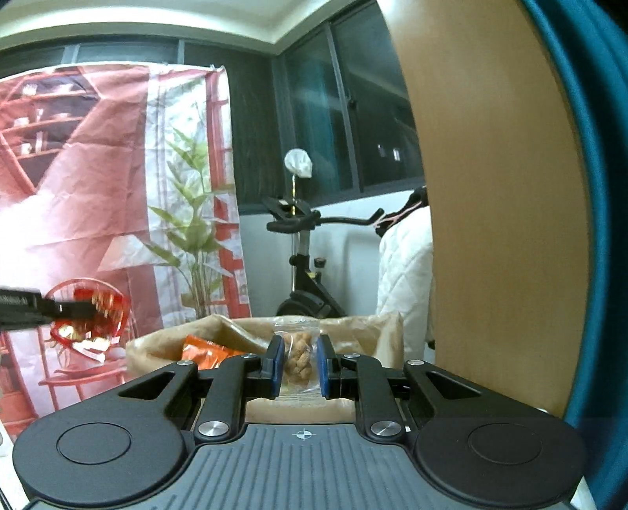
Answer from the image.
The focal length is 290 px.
> What's the distance from my viewpoint to the open paper bag at x=361, y=334? Answer in millimeters.
Approximately 359 mm.
> is the point at x=447, y=70 closer than 160 mm to the camera
True or false?
false
> So how far away from us is the red printed backdrop at x=98, y=176 in this picture? Answer in millimeters.
Maybe 873 mm.
> Range to the white quilted cover at x=404, y=270? Answer in millimeters.
The depth is 729 mm.
> Distance of the exercise bike at x=306, y=274 from the lens? Answer in millimeters.
That's 1384 mm.
> Estimate how far from the lens the tan wooden board at x=502, y=219 is. Answer in millimeters.
About 404 mm from the camera.
